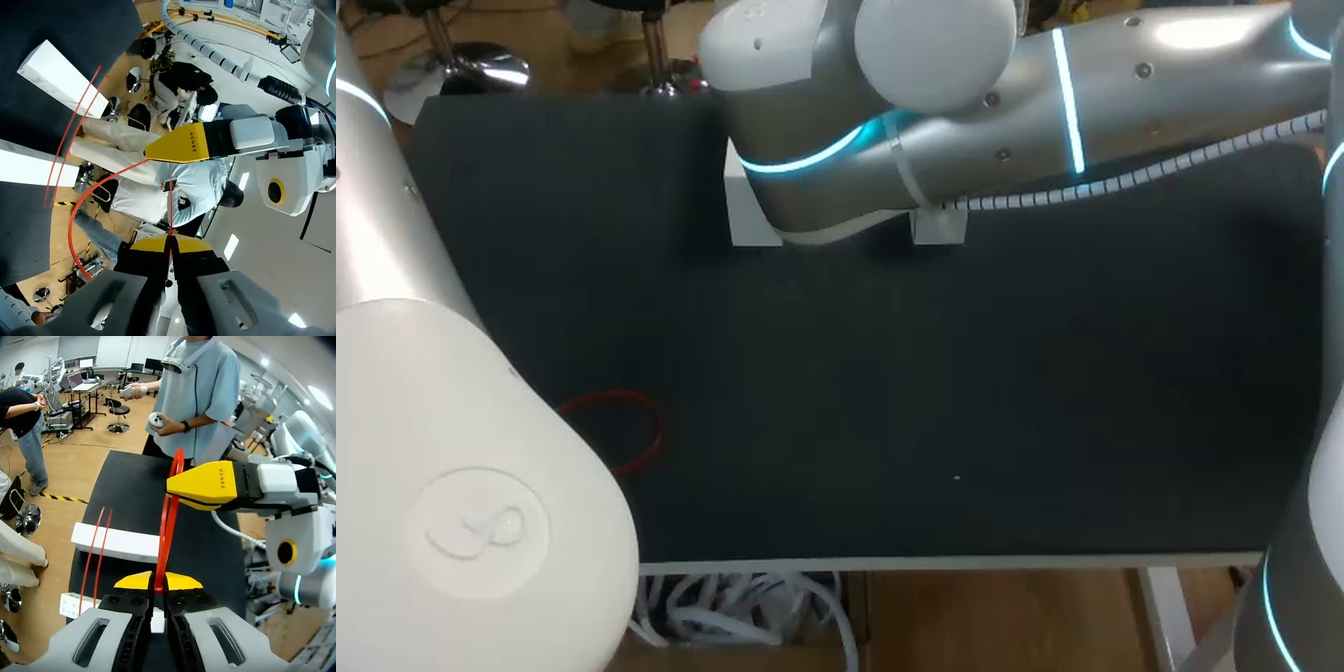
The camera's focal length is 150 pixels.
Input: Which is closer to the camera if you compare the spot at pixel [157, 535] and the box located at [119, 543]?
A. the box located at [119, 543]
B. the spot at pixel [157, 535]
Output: A
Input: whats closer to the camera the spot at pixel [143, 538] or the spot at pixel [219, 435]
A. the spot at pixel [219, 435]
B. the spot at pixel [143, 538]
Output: B
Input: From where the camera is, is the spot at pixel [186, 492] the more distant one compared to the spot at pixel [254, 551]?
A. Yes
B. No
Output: B
